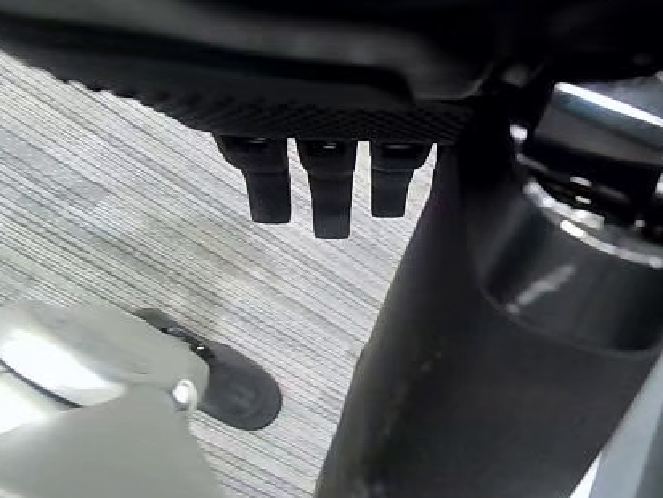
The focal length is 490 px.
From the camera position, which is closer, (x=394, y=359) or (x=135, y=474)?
(x=394, y=359)

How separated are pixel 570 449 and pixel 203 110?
0.075 metres

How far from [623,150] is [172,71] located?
5.8cm

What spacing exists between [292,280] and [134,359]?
29.4cm

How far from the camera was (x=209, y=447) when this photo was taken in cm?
50.1

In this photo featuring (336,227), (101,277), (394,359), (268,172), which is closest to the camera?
(394,359)

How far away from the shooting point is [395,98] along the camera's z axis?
0.065 meters

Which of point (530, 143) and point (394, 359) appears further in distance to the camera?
point (394, 359)

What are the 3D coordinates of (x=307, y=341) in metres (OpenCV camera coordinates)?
(-0.024, 0.097, 0.526)

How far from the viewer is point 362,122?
0.246ft

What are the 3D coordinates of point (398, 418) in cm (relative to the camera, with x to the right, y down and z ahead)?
(1.2, 2.9, 8.4)

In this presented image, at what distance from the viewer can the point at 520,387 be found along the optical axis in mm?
67

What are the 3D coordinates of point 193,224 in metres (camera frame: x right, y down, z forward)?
(-0.140, -0.026, 0.520)

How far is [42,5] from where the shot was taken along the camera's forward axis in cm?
5.4

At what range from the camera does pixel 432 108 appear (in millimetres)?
68

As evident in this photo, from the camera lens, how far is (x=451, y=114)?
0.070m

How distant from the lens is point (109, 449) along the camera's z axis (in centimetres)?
13.2

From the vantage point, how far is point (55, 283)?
19.43 inches

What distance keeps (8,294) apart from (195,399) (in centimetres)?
31.2

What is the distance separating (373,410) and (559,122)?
6.1 cm

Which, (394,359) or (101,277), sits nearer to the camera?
(394,359)

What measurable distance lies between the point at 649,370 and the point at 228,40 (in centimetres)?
6.9

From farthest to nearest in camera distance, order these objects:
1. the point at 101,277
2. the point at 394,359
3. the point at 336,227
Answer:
the point at 101,277
the point at 336,227
the point at 394,359
